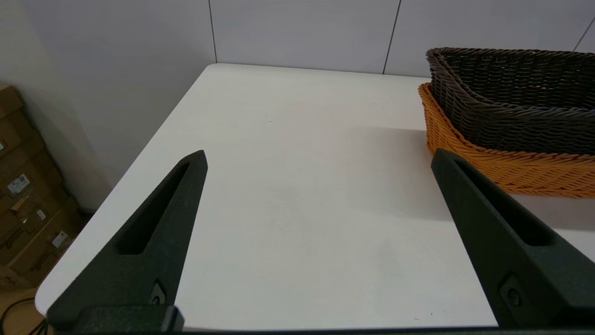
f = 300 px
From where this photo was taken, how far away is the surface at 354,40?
Close to 0.665 m.
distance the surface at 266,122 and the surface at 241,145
Around 0.079 m.
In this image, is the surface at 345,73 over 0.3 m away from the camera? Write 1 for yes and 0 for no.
1
